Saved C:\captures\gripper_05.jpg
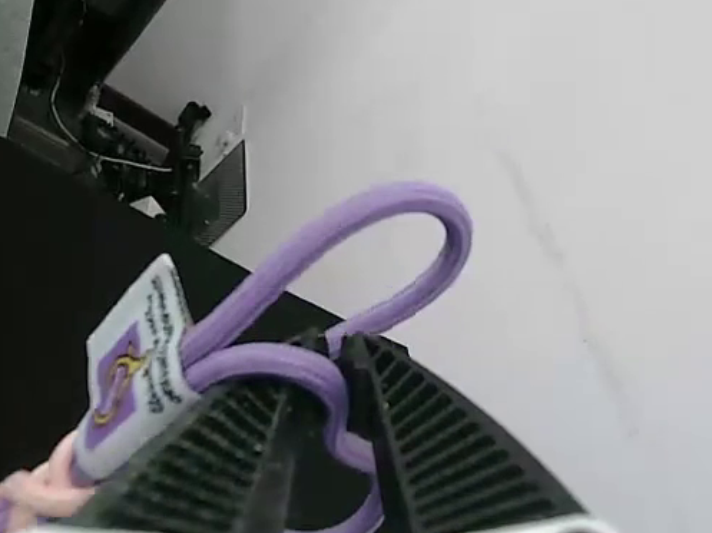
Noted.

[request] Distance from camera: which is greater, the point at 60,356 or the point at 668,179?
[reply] point at 668,179
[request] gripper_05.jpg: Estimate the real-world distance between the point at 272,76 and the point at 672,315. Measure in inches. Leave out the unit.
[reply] 50.9
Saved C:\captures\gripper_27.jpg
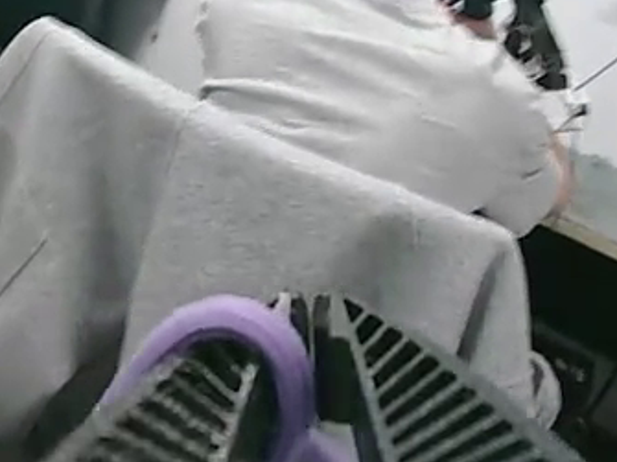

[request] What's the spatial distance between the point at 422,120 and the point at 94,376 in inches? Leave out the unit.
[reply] 15.7
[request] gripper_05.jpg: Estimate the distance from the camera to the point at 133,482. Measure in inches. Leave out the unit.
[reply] 3.6
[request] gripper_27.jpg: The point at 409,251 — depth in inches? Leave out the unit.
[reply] 24.2
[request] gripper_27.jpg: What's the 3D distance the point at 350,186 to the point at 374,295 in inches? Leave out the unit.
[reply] 3.4
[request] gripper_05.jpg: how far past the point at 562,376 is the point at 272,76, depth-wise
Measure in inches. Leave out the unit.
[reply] 39.7
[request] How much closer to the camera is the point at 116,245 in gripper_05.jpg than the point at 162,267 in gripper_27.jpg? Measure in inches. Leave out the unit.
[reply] 3.8
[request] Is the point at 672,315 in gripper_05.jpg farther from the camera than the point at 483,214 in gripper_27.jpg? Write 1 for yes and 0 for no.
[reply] 0
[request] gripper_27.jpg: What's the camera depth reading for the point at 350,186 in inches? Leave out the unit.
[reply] 24.0
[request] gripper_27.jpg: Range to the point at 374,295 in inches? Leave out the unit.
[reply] 25.0
